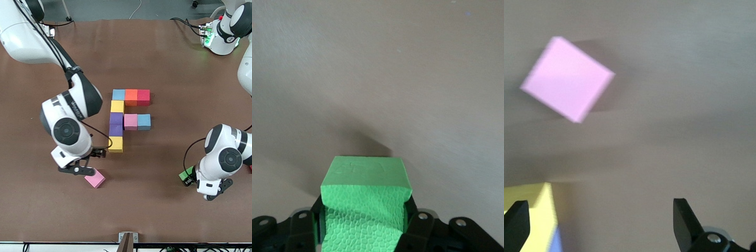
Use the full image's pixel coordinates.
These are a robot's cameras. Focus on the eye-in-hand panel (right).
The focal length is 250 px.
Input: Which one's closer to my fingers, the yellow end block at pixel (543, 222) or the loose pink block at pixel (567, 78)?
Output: Go with the loose pink block.
